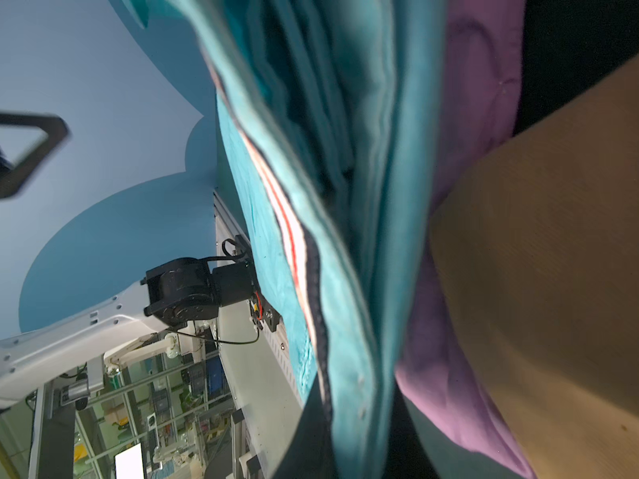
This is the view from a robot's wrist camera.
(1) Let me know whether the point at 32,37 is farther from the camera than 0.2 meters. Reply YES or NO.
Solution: YES
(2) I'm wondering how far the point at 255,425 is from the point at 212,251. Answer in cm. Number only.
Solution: 42.9
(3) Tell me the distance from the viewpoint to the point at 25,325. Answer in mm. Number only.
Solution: 658
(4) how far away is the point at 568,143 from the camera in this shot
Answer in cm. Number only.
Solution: 8.0
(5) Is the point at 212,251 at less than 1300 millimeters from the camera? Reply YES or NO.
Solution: YES
